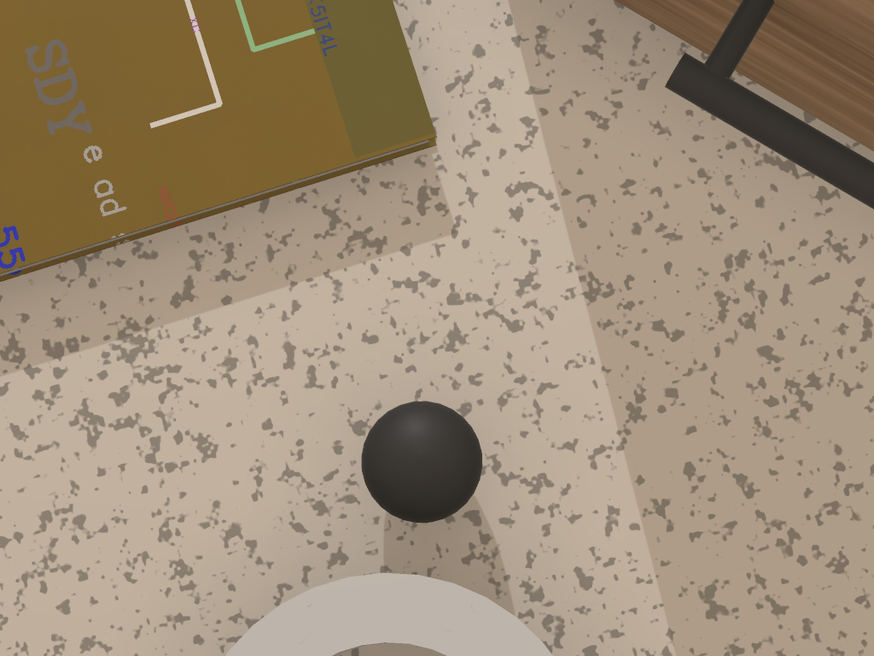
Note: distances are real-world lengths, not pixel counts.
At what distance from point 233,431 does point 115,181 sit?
8.3 centimetres

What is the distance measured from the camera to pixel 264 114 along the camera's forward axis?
2.419 ft

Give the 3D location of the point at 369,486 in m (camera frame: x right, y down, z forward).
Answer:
(-0.020, 0.046, 0.713)

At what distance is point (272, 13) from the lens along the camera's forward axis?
0.741m

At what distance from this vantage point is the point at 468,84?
2.467ft

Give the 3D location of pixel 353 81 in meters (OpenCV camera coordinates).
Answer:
(-0.025, -0.075, 0.739)

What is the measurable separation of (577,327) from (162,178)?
0.133 metres

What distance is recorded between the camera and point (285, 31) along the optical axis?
74.1cm

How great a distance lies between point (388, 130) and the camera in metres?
0.737

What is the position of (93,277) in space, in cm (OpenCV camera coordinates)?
(-10.5, -1.5, 74.4)

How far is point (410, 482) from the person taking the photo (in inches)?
27.63

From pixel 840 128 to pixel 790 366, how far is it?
74 millimetres

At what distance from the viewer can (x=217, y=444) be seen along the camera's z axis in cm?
73.7

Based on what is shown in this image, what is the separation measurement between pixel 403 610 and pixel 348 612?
0.015 meters

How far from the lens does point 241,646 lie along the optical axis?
0.682 m

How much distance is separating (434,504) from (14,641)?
13.5cm

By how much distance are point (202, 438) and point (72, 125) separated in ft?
0.336

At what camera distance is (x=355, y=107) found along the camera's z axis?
2.420ft
